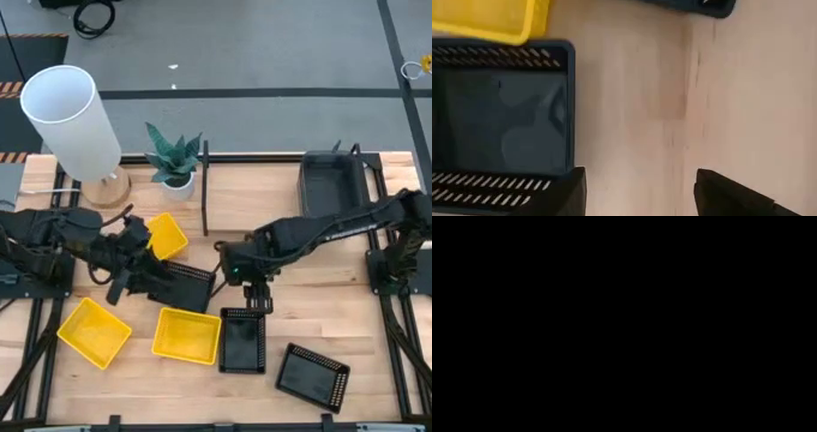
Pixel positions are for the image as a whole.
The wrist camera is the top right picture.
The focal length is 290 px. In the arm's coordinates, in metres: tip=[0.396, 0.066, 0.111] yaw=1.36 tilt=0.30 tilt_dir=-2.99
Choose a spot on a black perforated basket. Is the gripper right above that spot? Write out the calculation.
Black perforated basket: at (460, 121)
Going straight down, the gripper lands at: (647, 140)
Gap right in the image ~ -0.153 m
Gap up in the image ~ 0.014 m
Image right, in the arm's axes = (cos(yaw), sin(yaw)) = (cos(1.36), sin(1.36)) = (0.209, 0.978)
Image up, in the arm's axes = (-sin(yaw), cos(yaw)) = (-0.978, 0.209)
Move = gap right * image right + gap up * image up = -0.153 * (0.209, 0.978) + 0.014 * (-0.978, 0.209) = (-0.046, -0.147) m
New position = tip + move = (0.396, 0.066) + (-0.046, -0.147) = (0.350, -0.081) m
Length of the move = sqrt((-0.046)**2 + (-0.147)**2) = 0.154 m
Lined up (within 0.02 m)? 0.154 >= 0.02, so no
